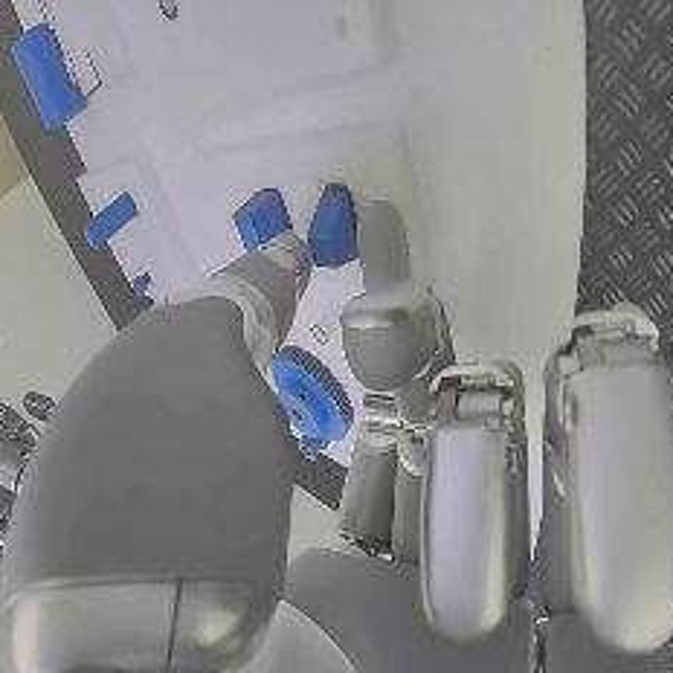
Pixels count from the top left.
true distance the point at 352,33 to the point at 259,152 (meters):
0.062
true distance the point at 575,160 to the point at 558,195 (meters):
0.010
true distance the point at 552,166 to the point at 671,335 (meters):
0.059
